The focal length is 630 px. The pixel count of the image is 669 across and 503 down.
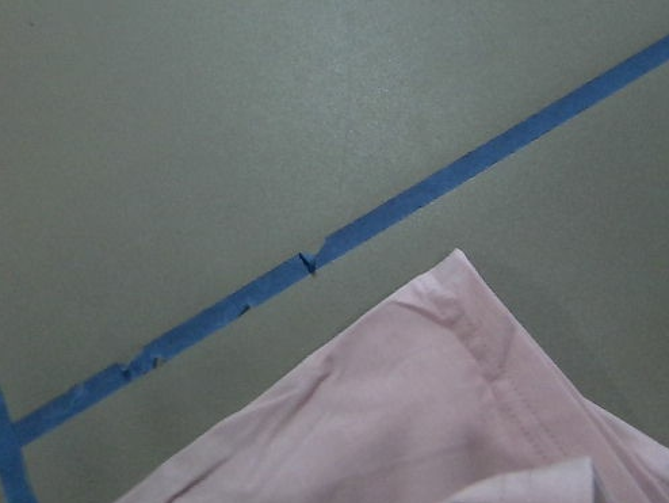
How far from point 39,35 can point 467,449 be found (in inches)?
10.82

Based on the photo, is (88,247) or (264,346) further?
(88,247)

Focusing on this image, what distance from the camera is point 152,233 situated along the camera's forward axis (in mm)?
259

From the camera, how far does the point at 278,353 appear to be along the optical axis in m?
0.233

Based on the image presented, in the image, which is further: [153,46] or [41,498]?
[153,46]

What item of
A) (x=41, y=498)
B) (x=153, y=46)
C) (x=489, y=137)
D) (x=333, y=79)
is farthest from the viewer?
(x=153, y=46)

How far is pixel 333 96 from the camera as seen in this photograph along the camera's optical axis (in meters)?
0.272

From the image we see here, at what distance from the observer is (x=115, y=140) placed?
0.919ft

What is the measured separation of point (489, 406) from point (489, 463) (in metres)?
0.019

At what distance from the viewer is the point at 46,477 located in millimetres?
229

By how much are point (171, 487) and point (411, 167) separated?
0.147 m

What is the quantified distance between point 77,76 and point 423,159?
168 mm

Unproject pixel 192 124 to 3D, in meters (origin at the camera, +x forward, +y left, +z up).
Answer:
(0.278, 0.062, 0.056)

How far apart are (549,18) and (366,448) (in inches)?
7.79

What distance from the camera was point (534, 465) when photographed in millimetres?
206

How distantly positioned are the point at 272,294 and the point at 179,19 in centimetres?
15.1

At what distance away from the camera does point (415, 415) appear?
0.216m

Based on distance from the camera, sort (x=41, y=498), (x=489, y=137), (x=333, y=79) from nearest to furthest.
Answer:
(x=41, y=498), (x=489, y=137), (x=333, y=79)

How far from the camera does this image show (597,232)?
231 mm

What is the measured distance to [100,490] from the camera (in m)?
0.224

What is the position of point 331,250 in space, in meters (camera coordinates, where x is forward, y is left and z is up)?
(0.245, 0.001, 0.001)

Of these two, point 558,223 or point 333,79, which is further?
point 333,79

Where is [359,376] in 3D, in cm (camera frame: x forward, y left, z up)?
(22.3, -0.9, -4.4)
